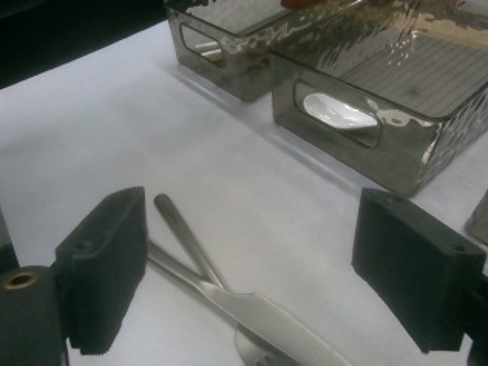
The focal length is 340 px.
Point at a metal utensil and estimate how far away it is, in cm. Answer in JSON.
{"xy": [255, 312], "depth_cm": 20.7}
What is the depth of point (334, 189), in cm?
27.2
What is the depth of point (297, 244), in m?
0.243
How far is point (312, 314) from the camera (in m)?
0.209
